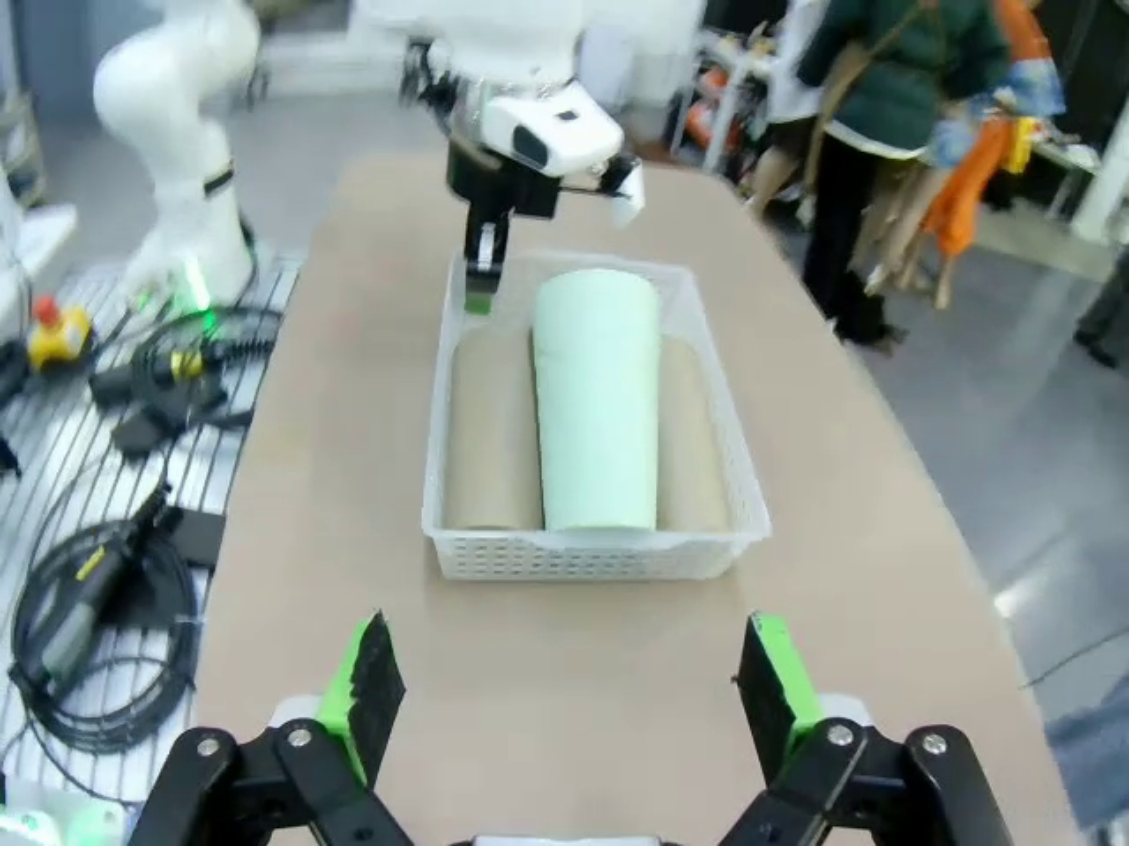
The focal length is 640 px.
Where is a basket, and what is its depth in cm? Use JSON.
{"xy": [609, 554], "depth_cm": 38.4}
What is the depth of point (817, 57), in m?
1.594
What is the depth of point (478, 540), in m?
0.365
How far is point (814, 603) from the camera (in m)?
0.435
